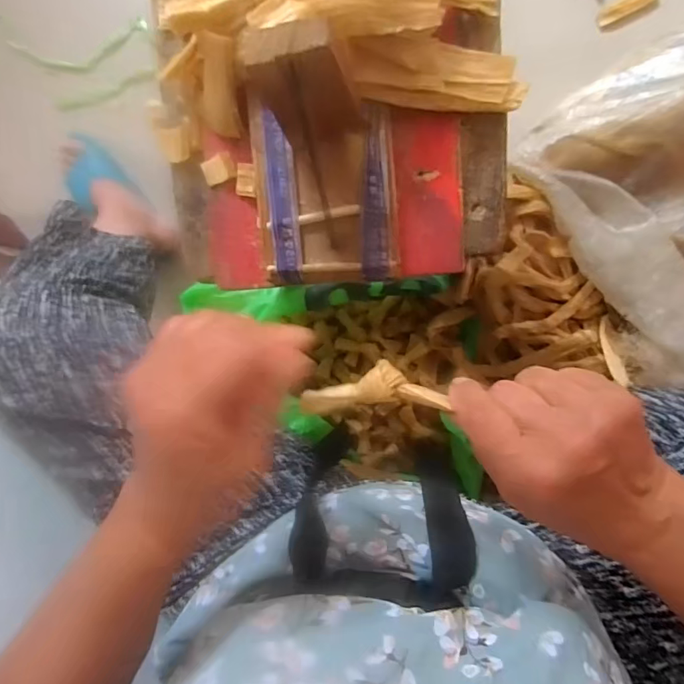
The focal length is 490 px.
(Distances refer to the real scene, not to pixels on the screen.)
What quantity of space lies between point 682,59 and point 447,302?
37.5 centimetres

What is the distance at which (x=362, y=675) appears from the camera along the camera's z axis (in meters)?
0.234

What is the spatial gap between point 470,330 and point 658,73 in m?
0.360

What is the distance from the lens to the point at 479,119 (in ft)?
1.019

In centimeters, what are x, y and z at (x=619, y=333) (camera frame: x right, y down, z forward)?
(31.7, -0.8, 55.4)

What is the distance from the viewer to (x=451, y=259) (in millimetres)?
323

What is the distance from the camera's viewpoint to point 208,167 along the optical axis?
13.43 inches

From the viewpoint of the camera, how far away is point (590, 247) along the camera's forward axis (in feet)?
1.724

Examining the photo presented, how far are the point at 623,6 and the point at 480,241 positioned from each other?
585 mm

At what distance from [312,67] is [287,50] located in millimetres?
15

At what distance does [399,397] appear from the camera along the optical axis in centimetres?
28.0

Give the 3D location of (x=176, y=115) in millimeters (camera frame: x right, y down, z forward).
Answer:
(-114, -155, 362)

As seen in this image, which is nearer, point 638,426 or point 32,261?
point 638,426

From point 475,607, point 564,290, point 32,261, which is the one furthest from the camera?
point 564,290

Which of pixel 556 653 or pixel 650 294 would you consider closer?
pixel 556 653

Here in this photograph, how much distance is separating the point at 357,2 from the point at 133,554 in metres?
0.302

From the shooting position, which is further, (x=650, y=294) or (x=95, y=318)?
(x=650, y=294)

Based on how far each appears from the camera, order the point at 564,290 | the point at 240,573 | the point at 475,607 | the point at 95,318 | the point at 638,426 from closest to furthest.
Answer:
1. the point at 638,426
2. the point at 475,607
3. the point at 240,573
4. the point at 95,318
5. the point at 564,290

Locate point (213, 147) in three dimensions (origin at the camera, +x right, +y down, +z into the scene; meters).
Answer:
(-0.085, -0.129, 0.348)

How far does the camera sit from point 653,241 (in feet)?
1.729

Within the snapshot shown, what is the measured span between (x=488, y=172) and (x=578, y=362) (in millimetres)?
319

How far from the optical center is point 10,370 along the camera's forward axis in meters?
0.383

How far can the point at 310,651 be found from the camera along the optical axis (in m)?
0.252
